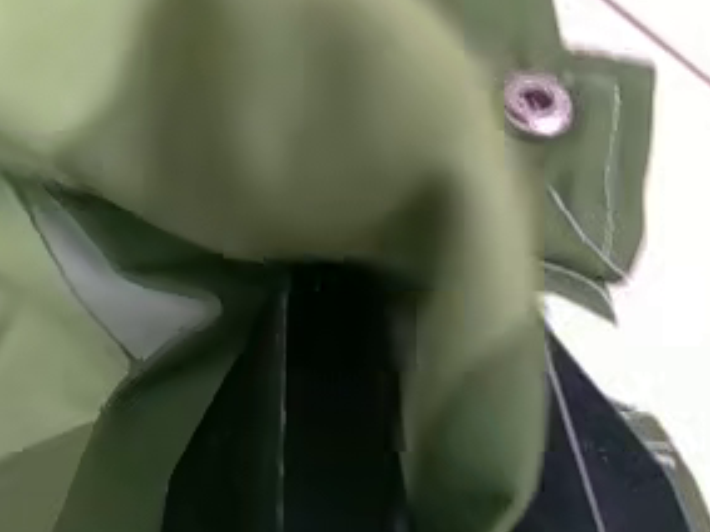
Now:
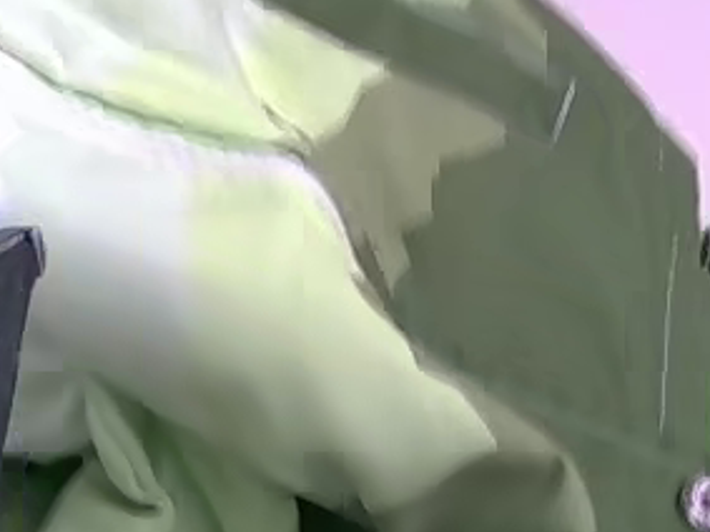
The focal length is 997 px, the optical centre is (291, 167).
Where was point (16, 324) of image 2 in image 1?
on the gripper
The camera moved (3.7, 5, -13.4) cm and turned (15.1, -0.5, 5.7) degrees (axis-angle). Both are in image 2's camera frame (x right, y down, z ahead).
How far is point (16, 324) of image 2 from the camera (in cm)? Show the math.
In image 1: it moves with the camera, so can't triangulate
Depth ≈ 9.8 cm
